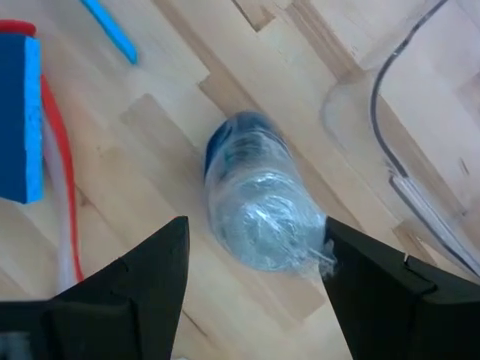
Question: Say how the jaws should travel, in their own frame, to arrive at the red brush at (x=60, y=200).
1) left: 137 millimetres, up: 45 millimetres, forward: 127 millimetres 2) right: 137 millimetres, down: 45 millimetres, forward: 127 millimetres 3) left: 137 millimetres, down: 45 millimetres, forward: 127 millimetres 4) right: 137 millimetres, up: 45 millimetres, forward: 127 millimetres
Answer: 3) left: 137 millimetres, down: 45 millimetres, forward: 127 millimetres

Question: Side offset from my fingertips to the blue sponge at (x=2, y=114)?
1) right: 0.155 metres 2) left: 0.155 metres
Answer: 2) left: 0.155 metres

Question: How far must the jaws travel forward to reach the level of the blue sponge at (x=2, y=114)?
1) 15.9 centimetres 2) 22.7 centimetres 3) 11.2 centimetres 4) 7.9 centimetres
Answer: 3) 11.2 centimetres

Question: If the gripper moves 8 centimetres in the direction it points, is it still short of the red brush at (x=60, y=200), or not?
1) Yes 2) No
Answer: 1) Yes

